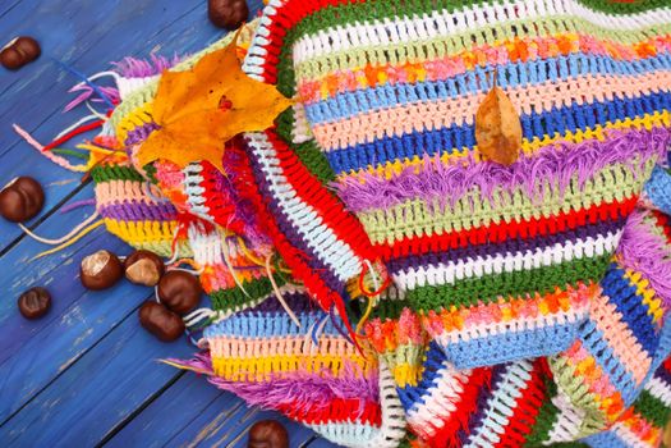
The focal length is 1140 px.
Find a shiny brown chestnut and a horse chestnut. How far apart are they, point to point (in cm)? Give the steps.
Shiny brown chestnut: pixel (160, 321), depth: about 78.8 cm
Horse chestnut: pixel (101, 270), depth: about 78.9 cm
Gap across the image: about 5.4 cm
Depth gap = 78.9 - 78.8 = 0.1 cm
Total distance = sqrt(gap across the image^2 + depth gap^2) = sqrt(5.4^2 + 0.1^2) = 5.4 cm
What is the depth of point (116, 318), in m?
0.806
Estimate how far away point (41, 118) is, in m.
0.817
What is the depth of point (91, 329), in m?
0.804
